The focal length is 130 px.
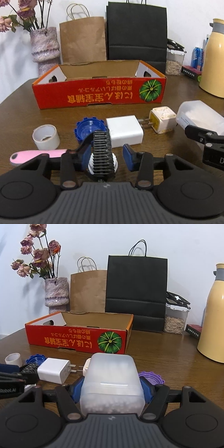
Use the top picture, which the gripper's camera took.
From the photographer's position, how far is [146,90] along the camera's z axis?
295 millimetres

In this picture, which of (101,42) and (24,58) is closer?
(101,42)

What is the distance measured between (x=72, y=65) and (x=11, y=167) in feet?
1.344

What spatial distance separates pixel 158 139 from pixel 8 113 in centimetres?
39.8

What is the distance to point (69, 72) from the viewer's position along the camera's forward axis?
472 mm

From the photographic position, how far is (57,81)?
404 mm

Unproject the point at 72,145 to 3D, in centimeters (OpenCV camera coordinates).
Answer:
(-6.6, 5.6, 20.2)

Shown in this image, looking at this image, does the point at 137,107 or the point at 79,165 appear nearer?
the point at 79,165

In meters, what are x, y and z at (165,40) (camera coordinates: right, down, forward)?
(0.230, -0.305, 0.453)

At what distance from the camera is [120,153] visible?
7.36 inches

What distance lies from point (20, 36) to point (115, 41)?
1.662ft

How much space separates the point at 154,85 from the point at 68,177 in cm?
27.7

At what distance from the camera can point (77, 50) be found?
49.9 cm

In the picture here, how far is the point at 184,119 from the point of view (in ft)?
0.550

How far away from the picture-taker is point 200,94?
381mm

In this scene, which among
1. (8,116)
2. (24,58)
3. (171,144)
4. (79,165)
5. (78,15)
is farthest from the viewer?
(24,58)

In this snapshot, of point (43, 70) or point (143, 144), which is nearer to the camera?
point (143, 144)

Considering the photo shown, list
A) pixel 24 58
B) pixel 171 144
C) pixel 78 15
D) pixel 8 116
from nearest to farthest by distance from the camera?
1. pixel 171 144
2. pixel 8 116
3. pixel 78 15
4. pixel 24 58

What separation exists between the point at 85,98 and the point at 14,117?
206mm

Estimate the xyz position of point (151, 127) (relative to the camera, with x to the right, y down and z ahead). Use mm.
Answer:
(75, 30, 237)

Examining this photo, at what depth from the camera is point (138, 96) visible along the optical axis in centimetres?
30.3

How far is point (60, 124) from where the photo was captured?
9.87 inches

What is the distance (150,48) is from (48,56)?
42.4 centimetres
